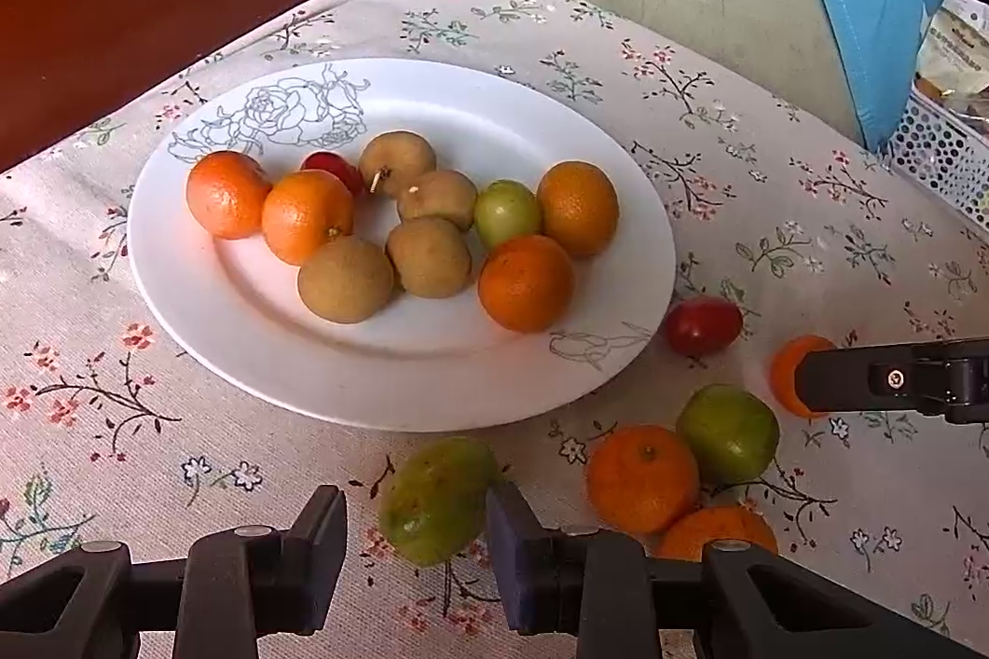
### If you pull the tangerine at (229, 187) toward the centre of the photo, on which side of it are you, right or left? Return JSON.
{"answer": "right"}

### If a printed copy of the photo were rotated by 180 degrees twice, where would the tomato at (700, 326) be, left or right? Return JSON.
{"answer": "right"}

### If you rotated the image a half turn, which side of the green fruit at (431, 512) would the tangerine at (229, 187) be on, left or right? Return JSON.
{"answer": "right"}

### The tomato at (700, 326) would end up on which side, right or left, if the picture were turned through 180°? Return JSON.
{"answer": "left"}

